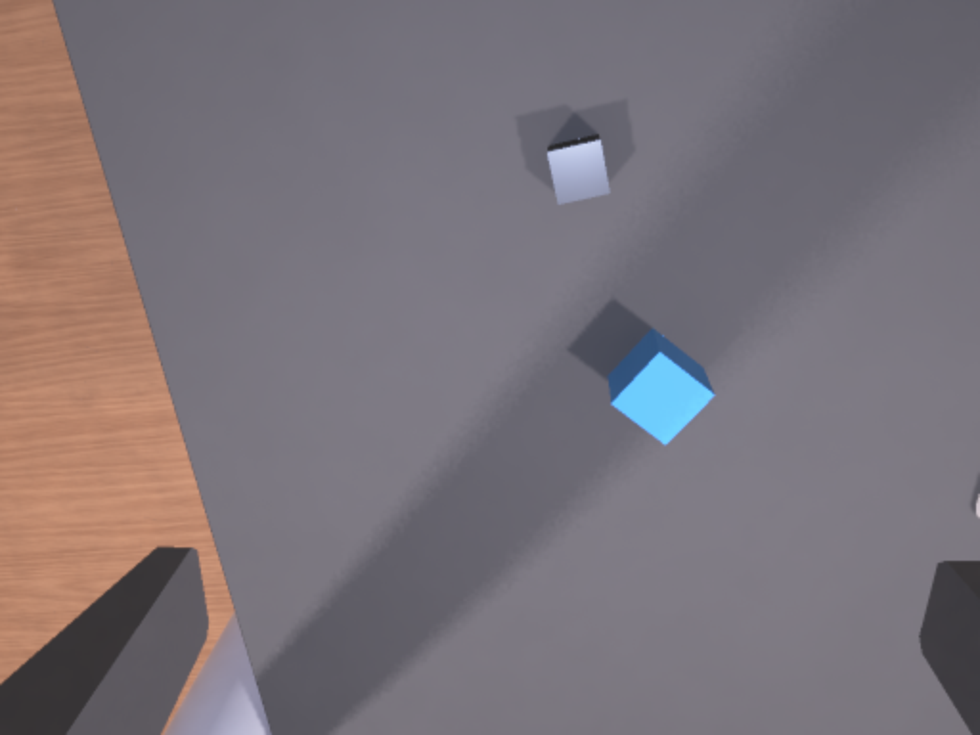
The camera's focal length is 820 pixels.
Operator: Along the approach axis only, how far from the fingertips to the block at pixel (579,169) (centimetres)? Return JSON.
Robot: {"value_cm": 27.6}
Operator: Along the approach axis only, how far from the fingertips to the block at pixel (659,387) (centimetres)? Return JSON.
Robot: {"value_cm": 26.2}
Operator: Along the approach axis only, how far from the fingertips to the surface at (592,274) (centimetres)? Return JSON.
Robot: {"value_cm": 29.9}
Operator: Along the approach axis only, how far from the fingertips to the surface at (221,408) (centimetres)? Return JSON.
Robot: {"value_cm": 31.0}
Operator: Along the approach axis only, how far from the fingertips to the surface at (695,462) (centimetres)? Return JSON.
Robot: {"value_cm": 29.5}
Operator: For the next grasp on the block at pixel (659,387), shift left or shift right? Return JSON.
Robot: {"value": "right"}
